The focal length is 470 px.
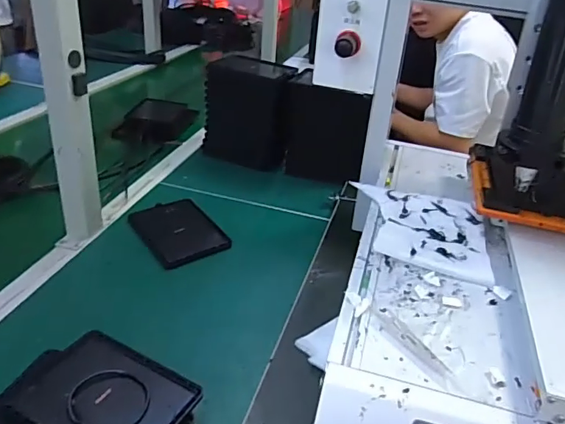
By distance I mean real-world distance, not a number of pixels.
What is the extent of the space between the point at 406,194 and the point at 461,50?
70.0cm

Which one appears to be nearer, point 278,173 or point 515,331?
point 515,331

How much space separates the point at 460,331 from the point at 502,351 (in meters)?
0.039

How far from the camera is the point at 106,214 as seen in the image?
2.896 ft

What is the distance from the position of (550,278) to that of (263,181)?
2.319ft

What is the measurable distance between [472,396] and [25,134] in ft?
3.900

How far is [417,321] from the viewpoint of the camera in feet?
1.487

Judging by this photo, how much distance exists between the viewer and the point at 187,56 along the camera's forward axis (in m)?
2.110

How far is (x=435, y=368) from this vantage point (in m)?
0.401

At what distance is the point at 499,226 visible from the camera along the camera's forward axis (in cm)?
59.7

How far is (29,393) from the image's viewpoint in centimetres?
51.8

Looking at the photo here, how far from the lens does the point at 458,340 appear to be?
43.5cm

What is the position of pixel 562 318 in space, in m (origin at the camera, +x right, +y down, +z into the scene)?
(0.255, 0.096, 0.420)

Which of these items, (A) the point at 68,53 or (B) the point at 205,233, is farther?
(B) the point at 205,233

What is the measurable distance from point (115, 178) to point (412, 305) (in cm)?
74.6

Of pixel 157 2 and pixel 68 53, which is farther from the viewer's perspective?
pixel 157 2

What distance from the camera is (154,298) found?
77.1 cm

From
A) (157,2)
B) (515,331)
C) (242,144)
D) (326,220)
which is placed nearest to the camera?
(515,331)

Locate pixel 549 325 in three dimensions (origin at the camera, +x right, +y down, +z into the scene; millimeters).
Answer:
(239, 100, 413)

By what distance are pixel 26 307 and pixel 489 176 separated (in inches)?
25.64

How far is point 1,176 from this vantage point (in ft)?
3.027

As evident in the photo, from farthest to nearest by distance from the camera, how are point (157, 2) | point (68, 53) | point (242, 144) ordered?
point (157, 2)
point (242, 144)
point (68, 53)

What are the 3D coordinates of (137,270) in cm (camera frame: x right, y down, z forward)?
(-22.9, 9.0, 78.3)
